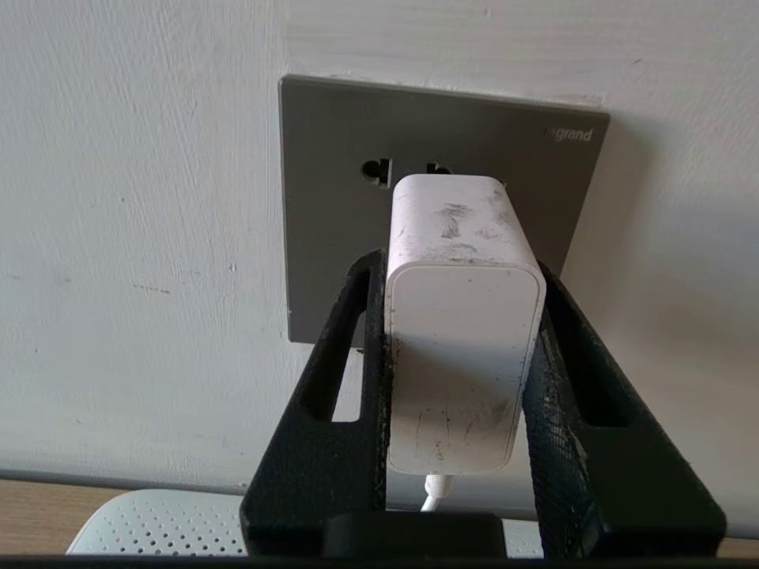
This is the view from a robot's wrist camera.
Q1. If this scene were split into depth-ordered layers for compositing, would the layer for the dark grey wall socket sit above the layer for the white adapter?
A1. No.

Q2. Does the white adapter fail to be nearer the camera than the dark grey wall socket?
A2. No.

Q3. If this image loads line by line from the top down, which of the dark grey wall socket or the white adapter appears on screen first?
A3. The dark grey wall socket.

